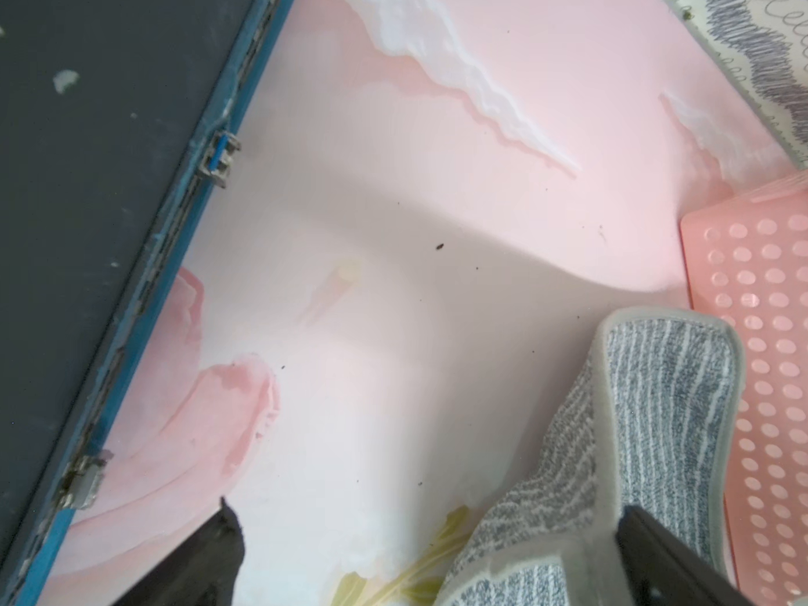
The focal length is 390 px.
Question: When adding a border on one side to centre the pink perforated basket located at (785, 391), which side is left without a border, left or right?
Answer: left

Question: Which side of the photo is the pink perforated basket located at (785, 391) not on, left or right?
Answer: left

